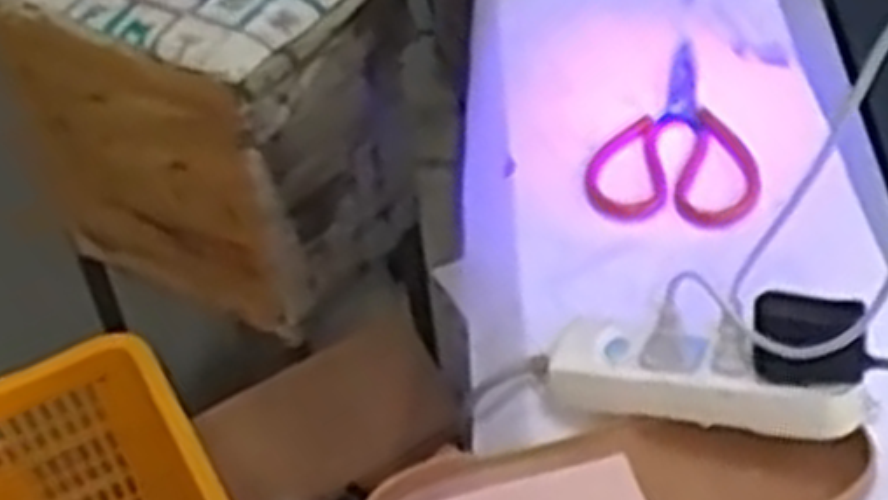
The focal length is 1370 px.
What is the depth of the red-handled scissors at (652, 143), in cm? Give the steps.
Edge pixels: (687, 41), (687, 224)
True span across the view ≈ 12.5 cm
Span in pixels = 224 - 41 = 183 px
Distance from the camera = focal length × true span / span in pixels = 1370 × 12.5 / 183 = 93.6 cm
